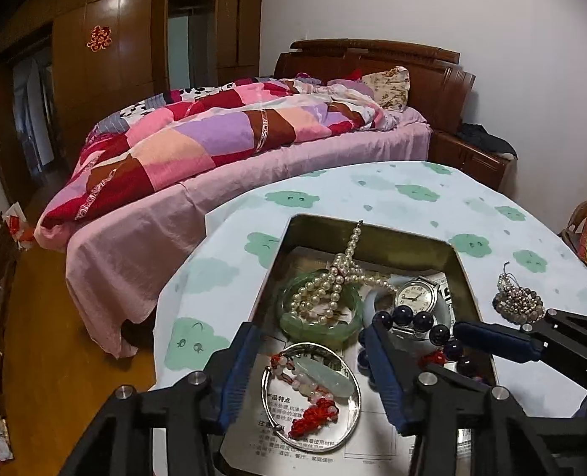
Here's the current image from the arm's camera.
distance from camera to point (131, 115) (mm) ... 1270
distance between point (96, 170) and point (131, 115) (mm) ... 937
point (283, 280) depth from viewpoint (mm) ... 213
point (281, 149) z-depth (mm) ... 904
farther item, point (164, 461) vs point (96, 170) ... point (96, 170)
